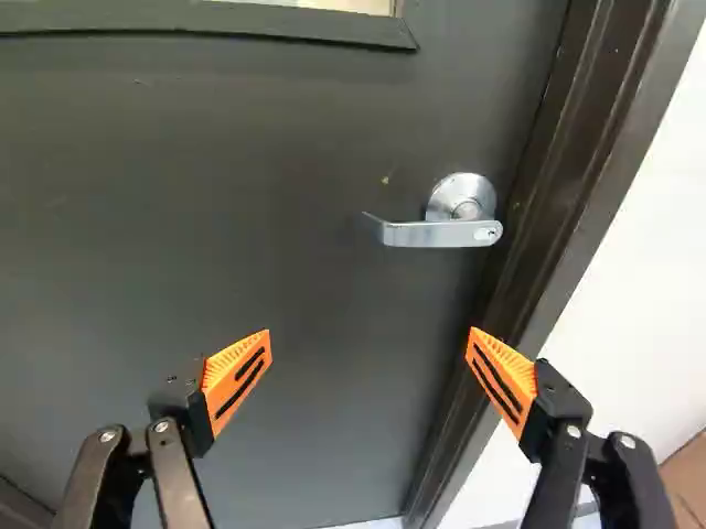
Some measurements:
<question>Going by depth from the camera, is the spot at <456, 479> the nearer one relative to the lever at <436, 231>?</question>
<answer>no</answer>
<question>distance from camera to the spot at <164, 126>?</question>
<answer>around 0.25 m</answer>
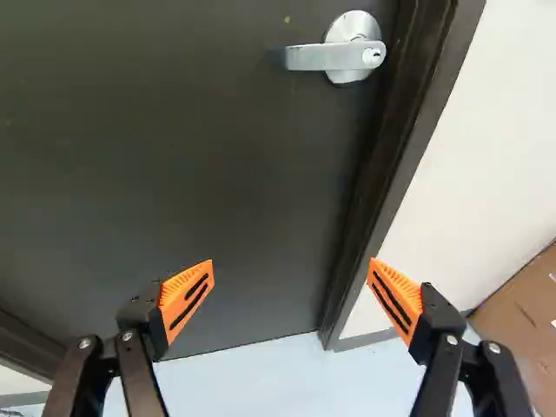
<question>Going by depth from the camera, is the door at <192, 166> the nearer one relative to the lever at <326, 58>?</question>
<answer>no</answer>
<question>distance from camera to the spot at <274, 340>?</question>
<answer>around 0.94 m</answer>
